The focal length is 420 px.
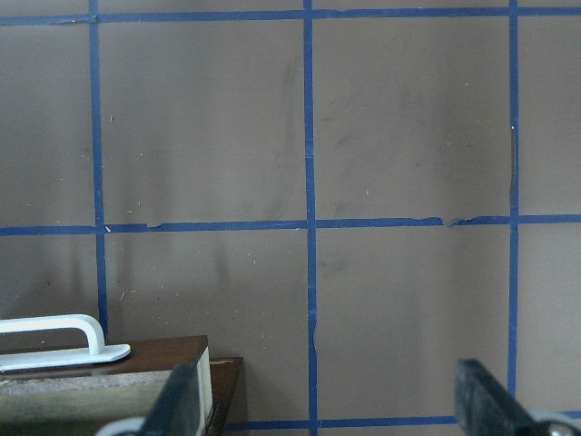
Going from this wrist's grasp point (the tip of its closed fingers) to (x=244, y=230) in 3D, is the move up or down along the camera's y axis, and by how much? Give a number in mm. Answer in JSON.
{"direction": "up", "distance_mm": 45}

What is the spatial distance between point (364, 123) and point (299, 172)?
3.67 inches

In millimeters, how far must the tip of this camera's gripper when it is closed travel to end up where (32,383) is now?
329

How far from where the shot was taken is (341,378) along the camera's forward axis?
1.645 ft

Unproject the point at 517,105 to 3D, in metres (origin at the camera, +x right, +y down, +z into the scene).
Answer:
(0.261, -0.131, 0.487)

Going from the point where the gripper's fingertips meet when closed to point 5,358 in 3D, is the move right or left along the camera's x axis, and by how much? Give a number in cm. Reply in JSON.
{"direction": "left", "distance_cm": 26.5}

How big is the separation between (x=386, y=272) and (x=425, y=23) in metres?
0.290

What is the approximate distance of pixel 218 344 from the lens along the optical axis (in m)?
0.497

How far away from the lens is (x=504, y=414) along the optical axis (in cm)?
11.2

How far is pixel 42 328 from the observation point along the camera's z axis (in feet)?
1.227

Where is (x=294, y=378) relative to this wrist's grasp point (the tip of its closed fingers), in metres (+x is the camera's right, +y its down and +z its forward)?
(-0.009, 0.131, 0.340)

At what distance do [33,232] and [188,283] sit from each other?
7.41 inches

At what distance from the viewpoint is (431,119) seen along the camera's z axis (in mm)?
486

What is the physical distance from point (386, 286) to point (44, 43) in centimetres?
48.0

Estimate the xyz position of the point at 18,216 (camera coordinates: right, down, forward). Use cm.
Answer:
(-31.5, -0.3, 48.5)

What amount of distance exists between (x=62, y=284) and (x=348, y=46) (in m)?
0.429

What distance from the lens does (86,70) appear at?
0.477 meters

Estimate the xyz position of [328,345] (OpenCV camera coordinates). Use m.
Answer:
(0.043, 0.149, 0.499)

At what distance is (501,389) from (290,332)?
38.9cm

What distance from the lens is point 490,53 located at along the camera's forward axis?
483 millimetres

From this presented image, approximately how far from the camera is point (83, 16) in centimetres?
47.3

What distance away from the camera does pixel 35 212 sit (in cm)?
48.5
